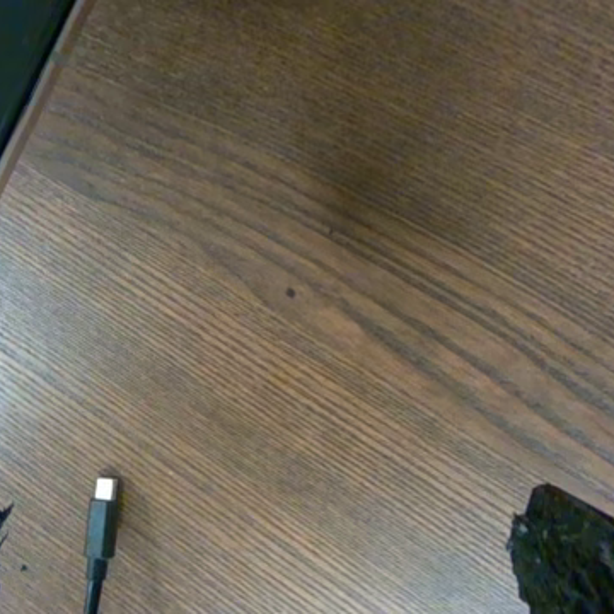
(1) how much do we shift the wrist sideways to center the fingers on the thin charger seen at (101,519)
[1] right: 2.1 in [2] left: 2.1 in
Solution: [2]
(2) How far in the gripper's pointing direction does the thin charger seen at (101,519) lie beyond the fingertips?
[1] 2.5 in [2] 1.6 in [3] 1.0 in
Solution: [1]
